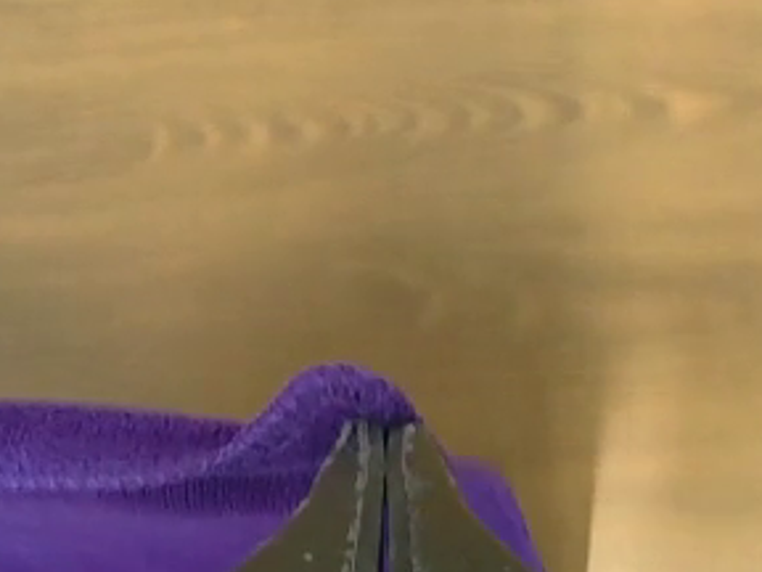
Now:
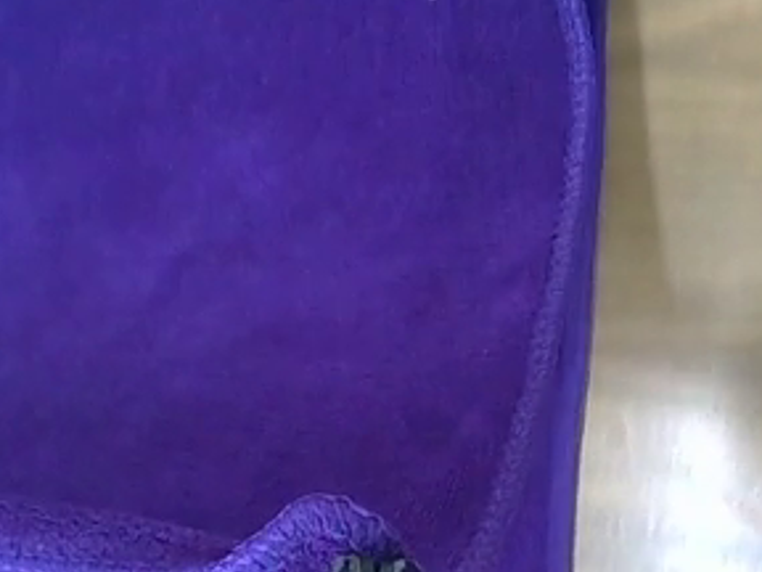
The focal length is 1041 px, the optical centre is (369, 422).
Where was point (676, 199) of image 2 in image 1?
out of view
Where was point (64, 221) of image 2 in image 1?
out of view
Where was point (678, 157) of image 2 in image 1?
out of view
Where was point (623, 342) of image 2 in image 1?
out of view
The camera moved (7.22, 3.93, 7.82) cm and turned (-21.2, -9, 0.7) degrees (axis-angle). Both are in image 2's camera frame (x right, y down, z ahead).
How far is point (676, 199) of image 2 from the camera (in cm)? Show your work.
Same point in image 1: out of view, so can't triangulate
Depth ~ 26.5 cm
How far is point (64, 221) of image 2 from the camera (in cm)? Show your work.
Same point in image 1: out of view, so can't triangulate
Depth ~ 35.1 cm
